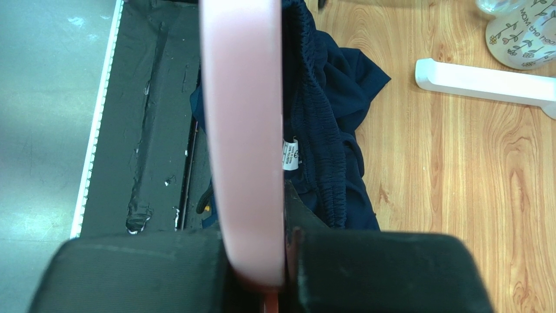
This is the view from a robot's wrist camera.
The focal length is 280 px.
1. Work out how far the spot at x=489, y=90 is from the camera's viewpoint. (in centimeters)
32.7 centimeters
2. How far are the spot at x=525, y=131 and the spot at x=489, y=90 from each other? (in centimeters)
7.1 centimeters
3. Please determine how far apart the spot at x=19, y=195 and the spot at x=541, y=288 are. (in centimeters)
62.3 centimeters
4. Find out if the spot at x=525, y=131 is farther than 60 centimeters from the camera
no
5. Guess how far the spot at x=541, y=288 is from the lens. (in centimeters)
31.1 centimeters
